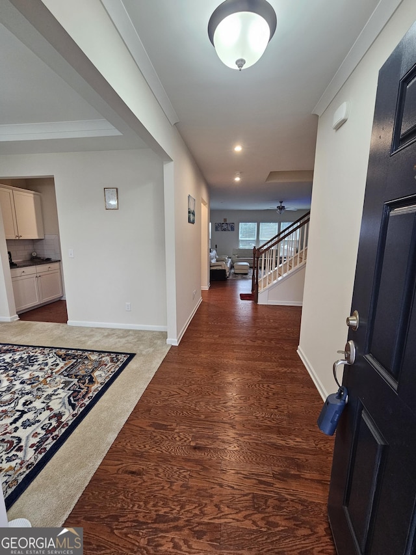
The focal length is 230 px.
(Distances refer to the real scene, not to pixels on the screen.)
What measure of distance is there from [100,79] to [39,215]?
4.23m

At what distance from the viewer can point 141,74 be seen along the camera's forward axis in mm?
1606

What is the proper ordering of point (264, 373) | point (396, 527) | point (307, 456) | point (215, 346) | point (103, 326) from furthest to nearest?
point (103, 326)
point (215, 346)
point (264, 373)
point (307, 456)
point (396, 527)

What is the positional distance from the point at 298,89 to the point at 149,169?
180 centimetres

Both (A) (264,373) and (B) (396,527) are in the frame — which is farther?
(A) (264,373)

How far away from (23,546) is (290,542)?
1.13 meters

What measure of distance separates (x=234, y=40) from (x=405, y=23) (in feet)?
2.62

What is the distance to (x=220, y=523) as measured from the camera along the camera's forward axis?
108 centimetres

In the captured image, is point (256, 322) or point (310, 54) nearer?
point (310, 54)

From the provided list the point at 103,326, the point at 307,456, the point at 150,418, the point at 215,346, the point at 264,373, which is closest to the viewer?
the point at 307,456

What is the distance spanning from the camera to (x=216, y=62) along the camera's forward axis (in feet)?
5.13

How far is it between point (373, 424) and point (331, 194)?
1.69 metres

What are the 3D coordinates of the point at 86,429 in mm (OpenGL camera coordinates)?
(-853, -1070, -1585)

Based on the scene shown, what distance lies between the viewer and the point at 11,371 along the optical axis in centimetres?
220

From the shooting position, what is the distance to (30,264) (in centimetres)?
406

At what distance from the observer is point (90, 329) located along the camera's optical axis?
3.25m

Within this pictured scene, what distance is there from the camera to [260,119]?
2.31m

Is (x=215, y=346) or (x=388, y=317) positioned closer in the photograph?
(x=388, y=317)

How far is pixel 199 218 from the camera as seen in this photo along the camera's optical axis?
14.2ft

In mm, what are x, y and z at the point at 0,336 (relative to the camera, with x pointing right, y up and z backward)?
(-2760, -786, -2994)

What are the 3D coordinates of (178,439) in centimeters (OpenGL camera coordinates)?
(-20, -108, -151)

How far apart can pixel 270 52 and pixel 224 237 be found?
8944 mm

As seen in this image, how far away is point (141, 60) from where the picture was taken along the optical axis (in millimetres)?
1512
